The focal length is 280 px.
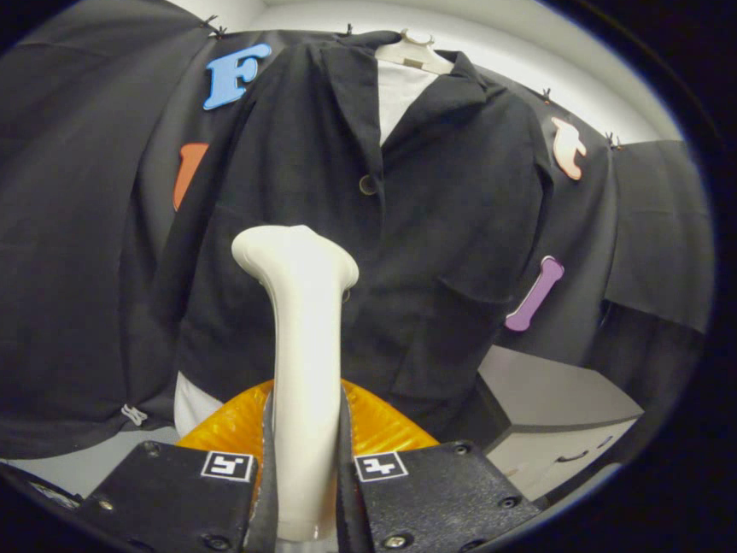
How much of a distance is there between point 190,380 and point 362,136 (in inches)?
14.02

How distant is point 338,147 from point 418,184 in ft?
0.299

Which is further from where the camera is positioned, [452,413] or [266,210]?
[452,413]

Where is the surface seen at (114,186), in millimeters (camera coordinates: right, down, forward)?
(-691, -297, 475)

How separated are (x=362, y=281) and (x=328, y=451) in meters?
0.179

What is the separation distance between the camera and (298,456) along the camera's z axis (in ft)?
0.268

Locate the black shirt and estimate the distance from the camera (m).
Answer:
(441,216), 0.267 m

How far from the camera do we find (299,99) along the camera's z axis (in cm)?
24.1

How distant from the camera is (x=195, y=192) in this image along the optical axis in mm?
246

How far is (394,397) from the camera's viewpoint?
0.268 m

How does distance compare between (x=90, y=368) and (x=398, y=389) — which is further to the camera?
(x=90, y=368)

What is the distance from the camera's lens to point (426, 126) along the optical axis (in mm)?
247

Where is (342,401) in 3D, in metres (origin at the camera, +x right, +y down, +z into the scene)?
(-0.009, 0.064, 0.111)

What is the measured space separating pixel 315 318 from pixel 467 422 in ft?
1.017

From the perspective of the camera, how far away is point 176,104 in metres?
0.546

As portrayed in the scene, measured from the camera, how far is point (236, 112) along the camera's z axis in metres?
0.246

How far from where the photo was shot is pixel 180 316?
262mm

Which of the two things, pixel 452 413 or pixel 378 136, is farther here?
pixel 452 413

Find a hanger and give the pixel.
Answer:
(415, 52)

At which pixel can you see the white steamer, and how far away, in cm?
(301, 361), 11.2 cm
